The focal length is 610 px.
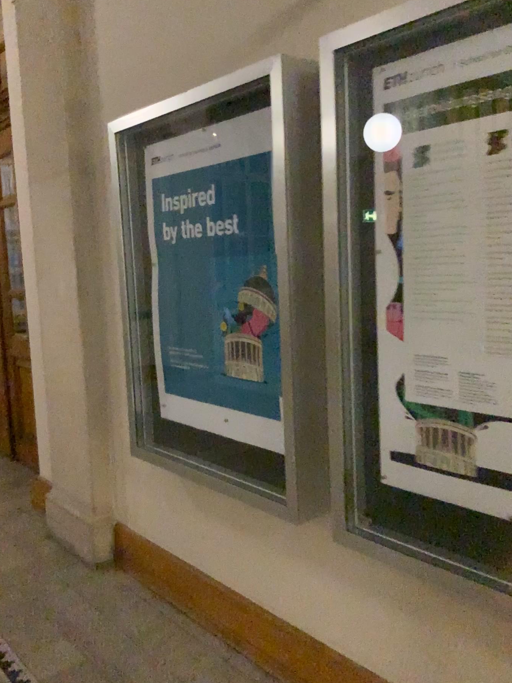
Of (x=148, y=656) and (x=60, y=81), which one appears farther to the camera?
(x=60, y=81)

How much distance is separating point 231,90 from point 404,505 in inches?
55.8

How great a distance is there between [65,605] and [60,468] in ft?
3.04

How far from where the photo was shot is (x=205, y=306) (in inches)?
94.5

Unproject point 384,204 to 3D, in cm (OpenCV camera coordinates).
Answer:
(36, -39, 170)

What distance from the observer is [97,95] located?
2982 millimetres

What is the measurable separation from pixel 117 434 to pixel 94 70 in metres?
1.84

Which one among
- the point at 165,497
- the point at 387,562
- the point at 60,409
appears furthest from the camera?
the point at 60,409

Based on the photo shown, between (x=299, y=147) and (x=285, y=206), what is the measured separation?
19 centimetres

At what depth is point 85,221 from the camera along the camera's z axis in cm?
318

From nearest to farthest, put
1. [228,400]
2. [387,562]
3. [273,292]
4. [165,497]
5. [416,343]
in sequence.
[416,343] → [387,562] → [273,292] → [228,400] → [165,497]

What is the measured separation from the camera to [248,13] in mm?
2112

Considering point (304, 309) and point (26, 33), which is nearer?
point (304, 309)

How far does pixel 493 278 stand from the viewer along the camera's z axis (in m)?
1.49

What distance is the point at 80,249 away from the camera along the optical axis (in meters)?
3.24

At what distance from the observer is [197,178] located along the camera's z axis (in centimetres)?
234

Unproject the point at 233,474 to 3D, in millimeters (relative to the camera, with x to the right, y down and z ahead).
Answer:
(-83, 503, 2309)

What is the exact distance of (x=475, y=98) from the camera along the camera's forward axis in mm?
1466

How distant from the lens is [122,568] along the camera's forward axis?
3.18m

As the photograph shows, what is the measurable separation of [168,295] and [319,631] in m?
1.42

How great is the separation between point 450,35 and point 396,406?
980mm

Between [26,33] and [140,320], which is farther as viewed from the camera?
[26,33]

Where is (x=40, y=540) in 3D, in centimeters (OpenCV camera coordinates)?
(-125, 115, 354)
